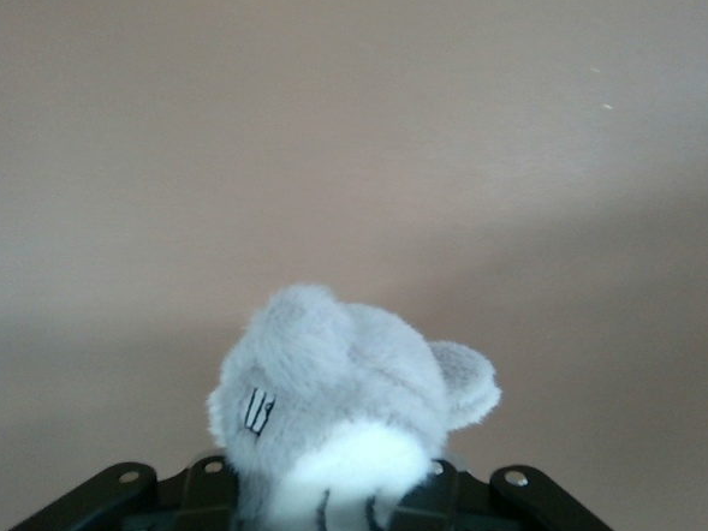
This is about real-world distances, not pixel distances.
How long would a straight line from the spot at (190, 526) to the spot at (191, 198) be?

20.1cm

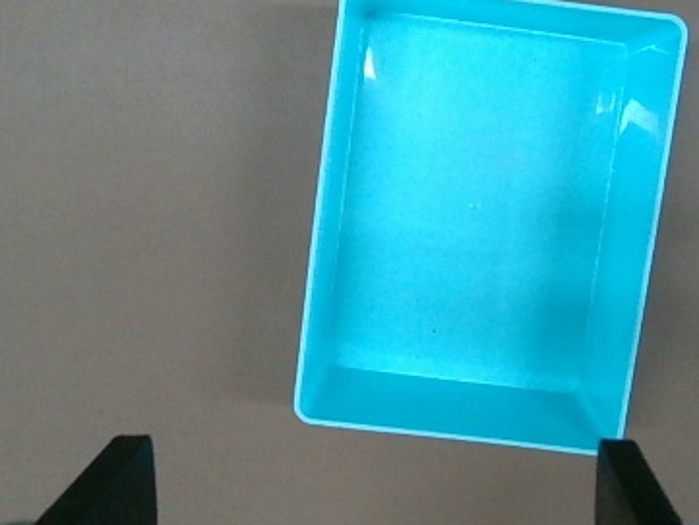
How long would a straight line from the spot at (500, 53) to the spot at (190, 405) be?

39.9cm

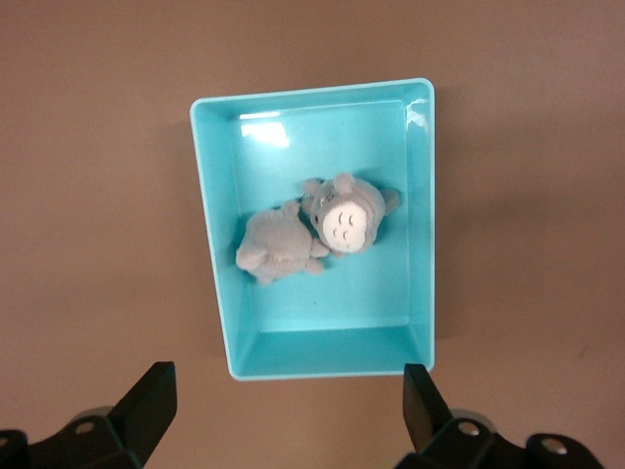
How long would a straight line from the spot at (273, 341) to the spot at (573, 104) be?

48.1cm

